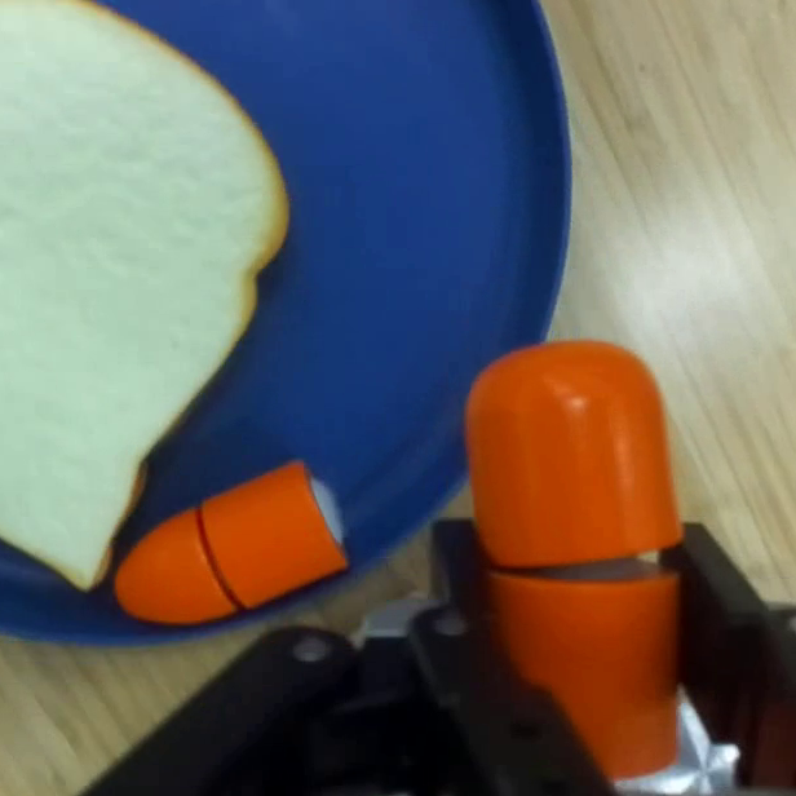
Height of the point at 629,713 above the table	14.3 cm.
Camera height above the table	27.4 cm.
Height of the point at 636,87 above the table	0.0 cm.
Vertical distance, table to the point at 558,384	13.1 cm.
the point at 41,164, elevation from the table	2.0 cm.
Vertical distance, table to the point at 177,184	2.0 cm.
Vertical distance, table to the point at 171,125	2.0 cm.
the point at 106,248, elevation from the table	2.0 cm.
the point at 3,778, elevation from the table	0.0 cm.
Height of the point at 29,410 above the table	2.1 cm.
